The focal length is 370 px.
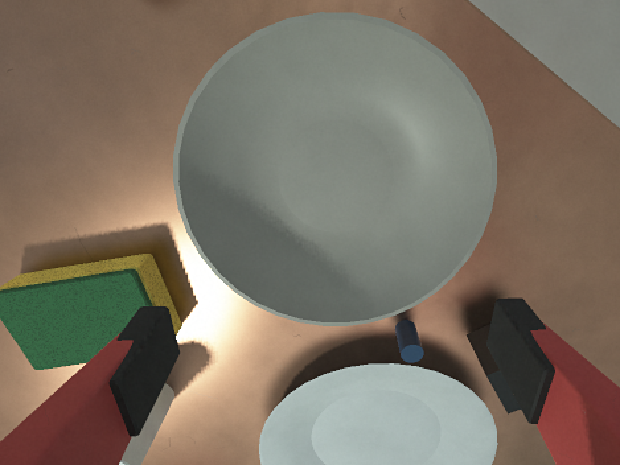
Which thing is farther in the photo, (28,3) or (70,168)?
(70,168)

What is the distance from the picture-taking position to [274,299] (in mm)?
250

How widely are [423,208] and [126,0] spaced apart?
21.4cm

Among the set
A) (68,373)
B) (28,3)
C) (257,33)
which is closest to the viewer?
(257,33)

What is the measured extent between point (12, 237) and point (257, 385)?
21.7cm

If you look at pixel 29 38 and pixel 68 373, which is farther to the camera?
pixel 68 373

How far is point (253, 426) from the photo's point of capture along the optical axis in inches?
13.76

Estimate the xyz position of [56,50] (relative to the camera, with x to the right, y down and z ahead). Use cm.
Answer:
(-14.8, -10.7, 23.0)

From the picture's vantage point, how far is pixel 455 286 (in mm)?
276

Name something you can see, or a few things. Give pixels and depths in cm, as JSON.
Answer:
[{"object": "sponge", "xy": [78, 307], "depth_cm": 26.8}, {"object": "bowl", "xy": [335, 169], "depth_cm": 24.2}, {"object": "cylinder", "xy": [409, 341], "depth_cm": 26.8}, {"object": "plate", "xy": [380, 424], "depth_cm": 33.5}]

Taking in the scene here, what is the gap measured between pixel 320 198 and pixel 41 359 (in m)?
0.24

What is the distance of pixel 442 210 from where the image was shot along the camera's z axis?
23.3 centimetres

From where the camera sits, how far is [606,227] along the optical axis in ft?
0.81

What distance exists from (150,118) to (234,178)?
0.07 m

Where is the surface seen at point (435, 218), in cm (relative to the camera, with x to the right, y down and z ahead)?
(8.4, -0.9, 23.7)

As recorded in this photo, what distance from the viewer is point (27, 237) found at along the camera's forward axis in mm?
283

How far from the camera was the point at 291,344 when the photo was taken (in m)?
0.31

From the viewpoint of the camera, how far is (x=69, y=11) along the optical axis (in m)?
0.22
